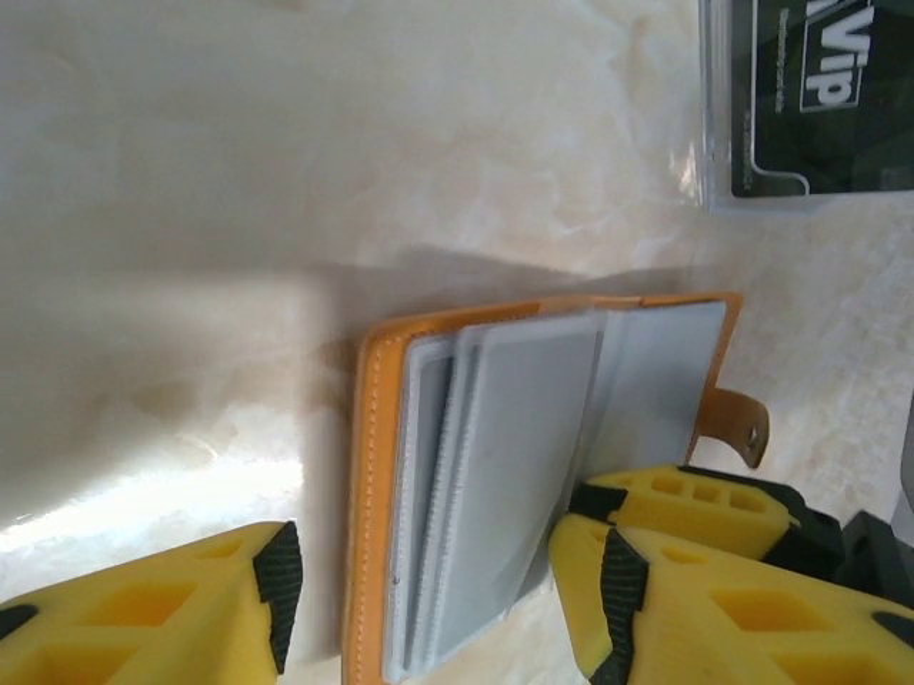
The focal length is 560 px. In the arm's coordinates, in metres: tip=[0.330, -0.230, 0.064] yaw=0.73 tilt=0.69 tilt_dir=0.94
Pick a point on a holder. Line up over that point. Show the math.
Holder: at (501, 470)
Where the gripper would land: (344, 462)
Gap right in the picture: about 0.041 m
Gap up in the picture: about -0.013 m
Picture right, in the arm's axes = (cos(yaw), sin(yaw)) = (cos(0.73), sin(0.73)) = (0.745, 0.667)
Picture up, in the arm's axes = (-sin(yaw), cos(yaw)) = (-0.667, 0.745)
Move = gap right * picture right + gap up * picture up = 0.041 * (0.745, 0.667) + (-0.013) * (-0.667, 0.745) = (0.039, 0.018) m
Target = tip + move = (0.330, -0.230) + (0.039, 0.018) = (0.369, -0.212) m
Length of the move = sqrt(0.039^2 + 0.018^2) = 0.043 m
Lined up already (within 0.02 m)? 0.043 >= 0.02, so no
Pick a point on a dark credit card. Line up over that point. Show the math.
Dark credit card: at (829, 100)
Where the gripper would land: (344, 462)
Gap right in the picture: about 0.157 m
Gap up in the picture: about 0.081 m
Picture right, in the arm's axes = (cos(yaw), sin(yaw)) = (cos(0.73), sin(0.73)) = (0.745, 0.667)
Picture up, in the arm's axes = (-sin(yaw), cos(yaw)) = (-0.667, 0.745)
Move = gap right * picture right + gap up * picture up = 0.157 * (0.745, 0.667) + 0.081 * (-0.667, 0.745) = (0.063, 0.165) m
Target = tip + move = (0.330, -0.230) + (0.063, 0.165) = (0.393, -0.065) m
Length of the move = sqrt(0.063^2 + 0.165^2) = 0.177 m
Lined up already (within 0.02 m)? 0.177 >= 0.02, so no
